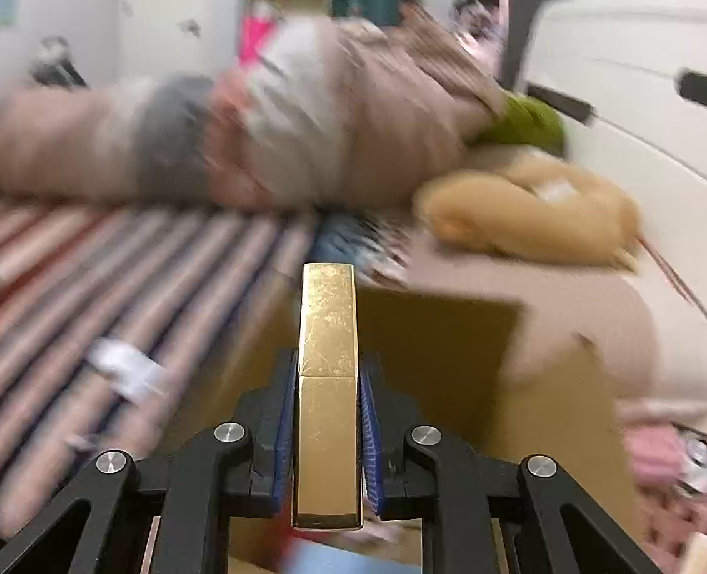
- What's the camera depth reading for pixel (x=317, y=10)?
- About 228.5cm.
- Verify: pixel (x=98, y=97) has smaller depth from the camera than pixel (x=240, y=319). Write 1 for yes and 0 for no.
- 0
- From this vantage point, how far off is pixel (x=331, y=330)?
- Depth: 11.5cm.
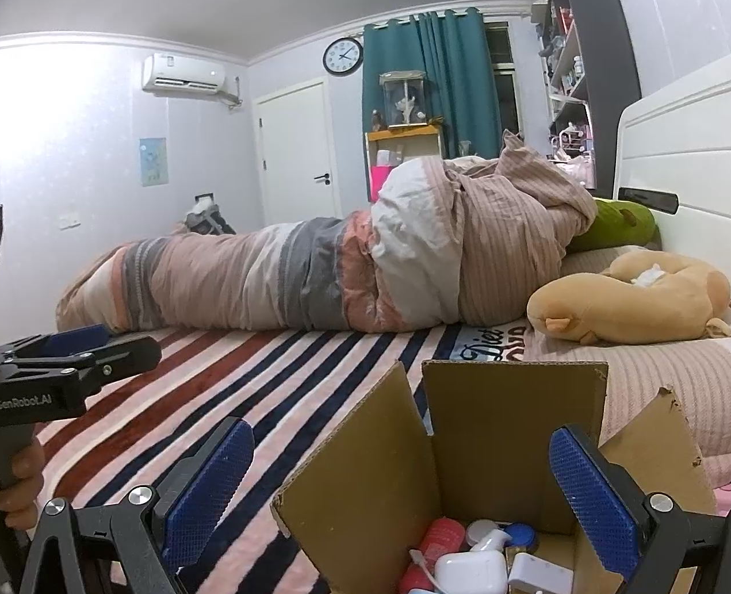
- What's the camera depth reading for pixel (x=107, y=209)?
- About 206.0cm.
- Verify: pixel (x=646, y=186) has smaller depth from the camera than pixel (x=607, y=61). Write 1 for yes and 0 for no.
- 1
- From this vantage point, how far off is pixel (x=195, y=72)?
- Depth: 245.4cm.
